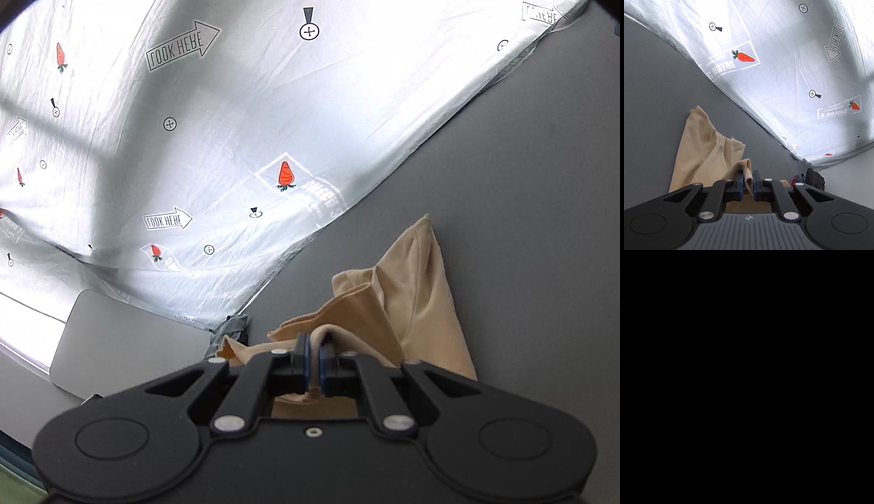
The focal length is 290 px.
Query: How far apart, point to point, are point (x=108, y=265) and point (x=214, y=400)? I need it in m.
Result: 1.008 m
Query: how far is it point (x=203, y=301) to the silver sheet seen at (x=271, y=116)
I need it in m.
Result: 0.689 m
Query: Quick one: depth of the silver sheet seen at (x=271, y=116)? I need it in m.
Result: 0.413 m
